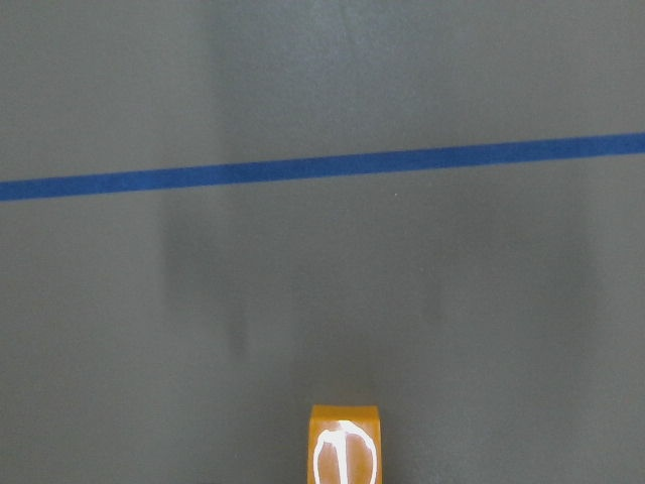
Tell me the distance from the viewpoint to the spot at pixel column 257, row 43. Roughly is fine. Answer in a sentence.
The depth of the spot at pixel column 257, row 43 is 9in.

What is the depth value of the spot at pixel column 71, row 149? Roughly is fine. Answer in a sentence.
Looking through the camera, the spot at pixel column 71, row 149 is about 9in away.

Give me the depth of the spot at pixel column 459, row 370. Roughly is fine. Answer in a sentence.
Measured from the camera, the spot at pixel column 459, row 370 is 9in away.

Report the depth value at the spot at pixel column 126, row 229. Roughly is fine. Answer in a sentence.
Looking through the camera, the spot at pixel column 126, row 229 is about 9in away.

How long would a straight line from the spot at pixel column 126, row 229 to the spot at pixel column 291, row 196 be? Roughly is fine. Answer in a sentence.
The 3D distance between the spot at pixel column 126, row 229 and the spot at pixel column 291, row 196 comes to 3in.

What distance is the spot at pixel column 468, row 121 from the camera at? Roughly is fine. Answer in a sentence.
The picture puts the spot at pixel column 468, row 121 at a depth of 9in.

